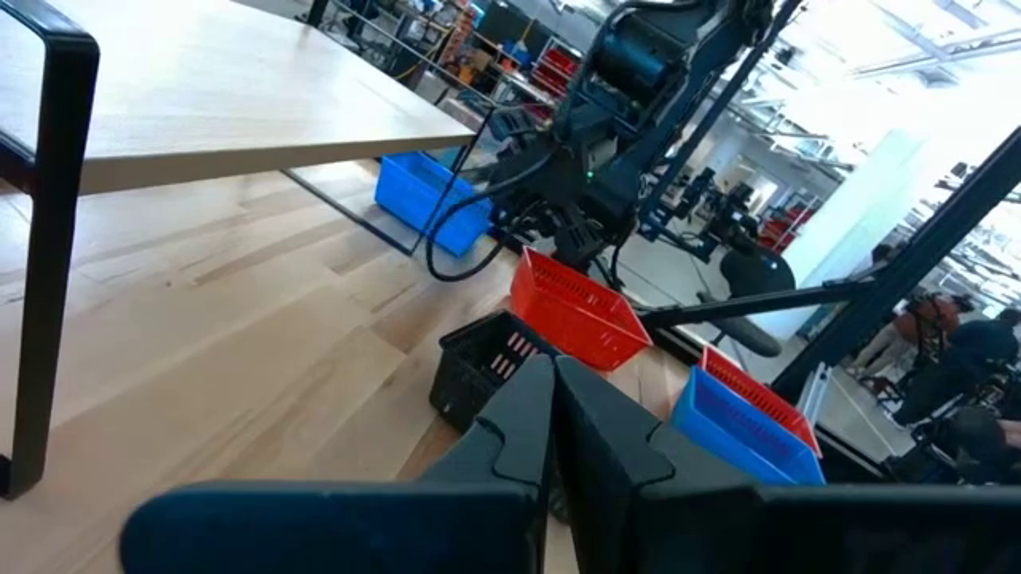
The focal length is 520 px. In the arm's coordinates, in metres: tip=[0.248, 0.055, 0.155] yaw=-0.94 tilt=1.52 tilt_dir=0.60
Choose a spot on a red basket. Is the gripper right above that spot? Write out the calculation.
Red basket: at (571, 310)
Where the gripper would land: below the picture
Offset right in the picture ~ 0.130 m
Offset up in the picture ~ 0.399 m
Picture right, in the arm's axes = (cos(yaw), sin(yaw)) = (cos(-0.94), sin(-0.94)) = (0.590, -0.808)
Picture up, in the arm's axes = (-sin(yaw), cos(yaw)) = (0.808, 0.590)
Move = offset right * picture right + offset up * picture up = 0.130 * (0.590, -0.808) + 0.399 * (0.808, 0.590) = (0.399, 0.130) m
Target = tip + move = (0.248, 0.055) + (0.399, 0.130) = (0.647, 0.185) m
Length of the move = sqrt(0.399**2 + 0.130**2) = 0.420 m
Lined up (within 0.02 m)? 0.420 >= 0.02, so no
